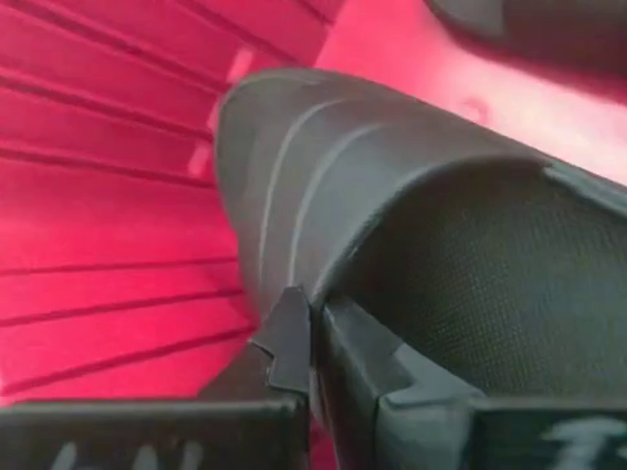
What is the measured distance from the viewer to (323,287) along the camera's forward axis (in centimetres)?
9.5

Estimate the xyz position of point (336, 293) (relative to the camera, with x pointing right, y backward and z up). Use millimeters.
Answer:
(5, -96, -13)

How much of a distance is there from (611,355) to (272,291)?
0.348 ft

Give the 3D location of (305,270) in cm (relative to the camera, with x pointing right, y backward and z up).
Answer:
(-0.2, -10.4, -0.9)

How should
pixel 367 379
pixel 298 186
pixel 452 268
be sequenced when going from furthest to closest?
pixel 452 268 → pixel 298 186 → pixel 367 379

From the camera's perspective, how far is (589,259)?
141mm

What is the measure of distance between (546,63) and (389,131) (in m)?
0.16

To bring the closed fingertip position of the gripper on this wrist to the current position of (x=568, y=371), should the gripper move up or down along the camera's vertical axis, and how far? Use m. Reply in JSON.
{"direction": "down", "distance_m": 0.024}

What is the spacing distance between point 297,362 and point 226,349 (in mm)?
141

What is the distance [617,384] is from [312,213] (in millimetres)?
107

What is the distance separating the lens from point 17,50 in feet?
0.57

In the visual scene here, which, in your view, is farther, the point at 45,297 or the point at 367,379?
the point at 45,297

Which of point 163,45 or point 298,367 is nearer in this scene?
point 298,367

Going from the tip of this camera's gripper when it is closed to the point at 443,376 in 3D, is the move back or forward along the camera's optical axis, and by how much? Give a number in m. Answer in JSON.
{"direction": "back", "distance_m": 0.046}

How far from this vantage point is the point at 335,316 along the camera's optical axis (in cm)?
8.4

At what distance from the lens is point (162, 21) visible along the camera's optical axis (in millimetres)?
212

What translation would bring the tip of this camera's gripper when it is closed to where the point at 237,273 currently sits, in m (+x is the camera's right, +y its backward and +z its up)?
(-0.050, -0.157, -0.006)

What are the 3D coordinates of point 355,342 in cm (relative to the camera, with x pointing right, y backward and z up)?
(0.7, -7.4, -1.8)

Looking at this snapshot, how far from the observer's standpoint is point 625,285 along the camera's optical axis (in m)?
0.14

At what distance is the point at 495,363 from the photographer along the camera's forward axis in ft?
0.48

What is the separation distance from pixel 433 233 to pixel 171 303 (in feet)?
0.42

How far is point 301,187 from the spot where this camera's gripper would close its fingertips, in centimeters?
3.3

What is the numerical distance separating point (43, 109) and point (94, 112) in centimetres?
2.5

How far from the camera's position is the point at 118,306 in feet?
0.60

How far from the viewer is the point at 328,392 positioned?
0.09m

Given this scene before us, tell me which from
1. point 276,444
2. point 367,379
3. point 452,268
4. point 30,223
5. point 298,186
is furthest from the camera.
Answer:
point 30,223

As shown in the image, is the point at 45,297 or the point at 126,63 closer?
the point at 45,297
